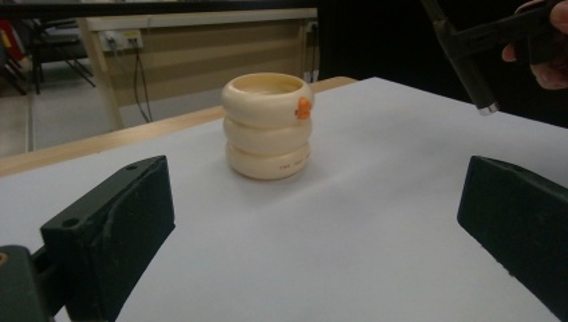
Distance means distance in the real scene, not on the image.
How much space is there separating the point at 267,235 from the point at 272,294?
59mm

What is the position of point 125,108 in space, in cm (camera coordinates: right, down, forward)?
(-81.2, -27.2, 148.0)

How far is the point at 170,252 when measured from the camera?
243mm

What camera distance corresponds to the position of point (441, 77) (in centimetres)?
123.0

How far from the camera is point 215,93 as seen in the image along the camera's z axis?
5.725 feet

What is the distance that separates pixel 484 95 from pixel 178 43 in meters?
1.503

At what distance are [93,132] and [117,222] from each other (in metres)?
2.300

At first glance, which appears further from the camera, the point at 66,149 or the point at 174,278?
the point at 66,149

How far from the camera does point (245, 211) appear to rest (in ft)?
0.947

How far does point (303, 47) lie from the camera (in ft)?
6.333

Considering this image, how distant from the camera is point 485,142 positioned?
423 mm

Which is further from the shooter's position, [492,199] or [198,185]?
[198,185]

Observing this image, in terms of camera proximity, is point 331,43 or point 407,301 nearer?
point 407,301

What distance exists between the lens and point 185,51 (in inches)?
60.23

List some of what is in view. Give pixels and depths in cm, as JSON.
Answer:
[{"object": "pot", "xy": [268, 124], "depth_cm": 29.2}]

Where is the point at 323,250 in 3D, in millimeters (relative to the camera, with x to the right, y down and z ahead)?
(34, 76, 249)

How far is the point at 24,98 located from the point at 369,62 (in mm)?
2879

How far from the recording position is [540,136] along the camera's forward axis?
439 mm
